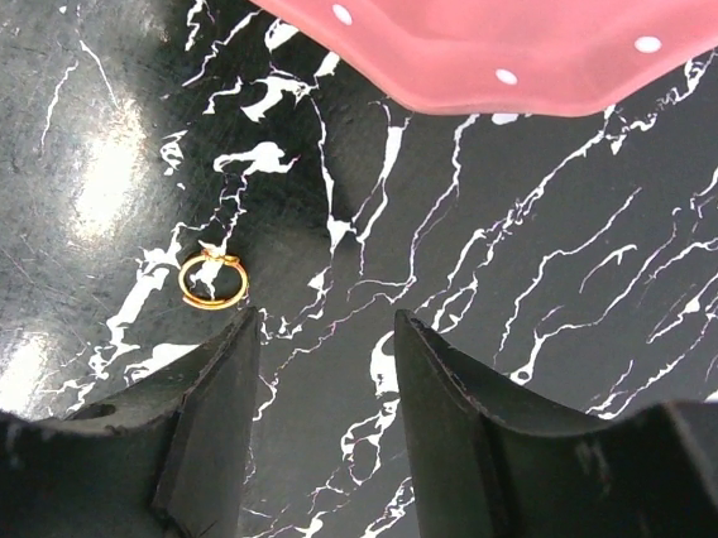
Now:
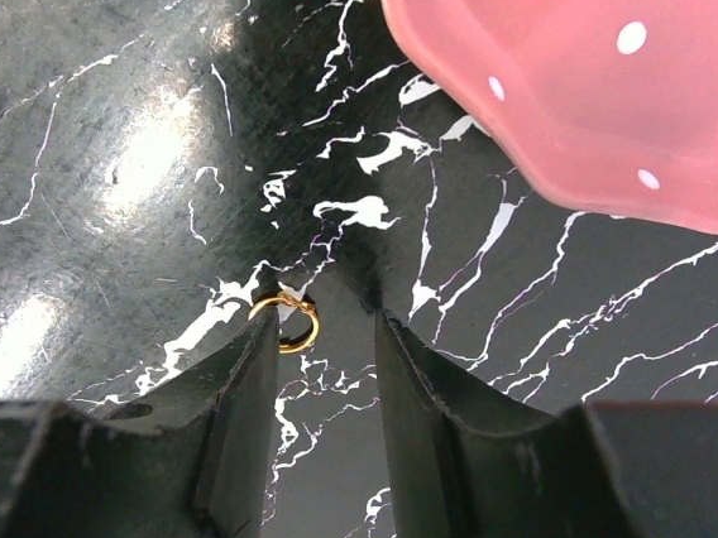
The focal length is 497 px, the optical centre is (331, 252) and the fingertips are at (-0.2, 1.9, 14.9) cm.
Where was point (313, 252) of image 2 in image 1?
[224, 206]
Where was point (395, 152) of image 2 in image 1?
[275, 96]
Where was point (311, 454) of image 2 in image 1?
[274, 403]
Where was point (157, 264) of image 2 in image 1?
[79, 244]
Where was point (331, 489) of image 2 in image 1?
[302, 434]
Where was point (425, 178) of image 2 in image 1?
[310, 116]
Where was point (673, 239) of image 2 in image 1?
[559, 135]
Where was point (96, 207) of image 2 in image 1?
[6, 199]
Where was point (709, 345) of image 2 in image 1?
[619, 230]
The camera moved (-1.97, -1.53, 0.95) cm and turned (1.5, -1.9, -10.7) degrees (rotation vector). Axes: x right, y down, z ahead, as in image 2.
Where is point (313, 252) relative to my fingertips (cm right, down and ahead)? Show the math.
Same point in image 1: (224, 206)
Lens distortion: small
Without the rotation = (224, 206) rotated by (-1.5, 1.9, 10.7) degrees = (250, 202)
Disparity in x = 250 - 313 = -63 px
Pixels from centre = 250 - 331 = -81 px
Depth = (focal length * move right - pixels from centre * move ahead) / disparity = (497 * (-1.97) - (-81) * 0.95) / (-63) = (-979.09 - (-76.95)) / (-63) = -902.14 / (-63) = 14.3 cm
Right of the camera = (x - centre x) * depth / focal length = (313 - 331) * 14.3 / 497 = -0.5 cm
Down from the camera = (y - centre y) * depth / focal length = (252 - 252) * 14.3 / 497 = 0.0 cm
Offset = (right, down, depth) - fingertips = (-0.5, 0.0, 14.3) - (-0.2, 1.9, 14.9) = (-0.3, -1.9, -0.6) cm
Between the fingers? maybe
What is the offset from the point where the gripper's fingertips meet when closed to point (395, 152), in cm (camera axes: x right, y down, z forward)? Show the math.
Same point in image 1: (275, 96)
Lens distortion: small
Without the rotation = (275, 96) rotated by (-1.5, 1.9, 10.7) degrees = (320, 104)
Disparity in x = 320 - 395 = -75 px
Pixels from centre = 320 - 331 = -11 px
Depth = (focal length * move right - pixels from centre * move ahead) / disparity = (497 * (-1.97) - (-11) * 0.95) / (-75) = (-979.09 - (-10.45)) / (-75) = -968.64 / (-75) = 12.9 cm
Right of the camera = (x - centre x) * depth / focal length = (395 - 331) * 12.9 / 497 = 1.7 cm
Down from the camera = (y - centre y) * depth / focal length = (152 - 252) * 12.9 / 497 = -2.6 cm
Offset = (right, down, depth) - fingertips = (1.7, -2.6, 12.9) - (-0.2, 1.9, 14.9) = (1.9, -4.5, -2.0) cm
Between the fingers? no
